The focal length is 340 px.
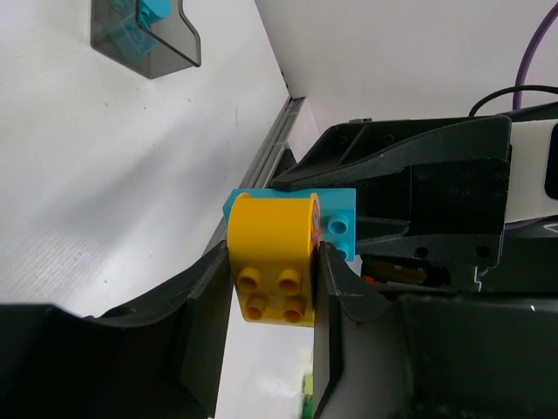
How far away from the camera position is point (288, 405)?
584 mm

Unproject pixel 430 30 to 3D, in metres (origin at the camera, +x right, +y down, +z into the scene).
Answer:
(0.280, -0.336, 0.627)

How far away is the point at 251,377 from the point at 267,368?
49 mm

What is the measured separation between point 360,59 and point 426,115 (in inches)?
7.48

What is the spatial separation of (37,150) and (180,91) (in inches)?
7.59

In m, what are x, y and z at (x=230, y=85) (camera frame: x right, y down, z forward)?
(-0.072, -0.189, 0.511)

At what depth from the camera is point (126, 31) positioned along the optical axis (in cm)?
29.4

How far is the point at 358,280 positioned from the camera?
0.325 feet

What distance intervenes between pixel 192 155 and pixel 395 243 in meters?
0.29

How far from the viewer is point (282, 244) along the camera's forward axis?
124mm

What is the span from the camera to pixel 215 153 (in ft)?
1.52

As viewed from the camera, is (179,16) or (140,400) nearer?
(140,400)

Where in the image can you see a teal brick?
(151, 11)

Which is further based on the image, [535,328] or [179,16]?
[179,16]

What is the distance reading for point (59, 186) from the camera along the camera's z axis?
26.8cm

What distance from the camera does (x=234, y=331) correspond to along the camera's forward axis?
460 millimetres

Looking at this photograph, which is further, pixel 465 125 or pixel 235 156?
pixel 235 156

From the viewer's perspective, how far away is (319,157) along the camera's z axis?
20.2 centimetres
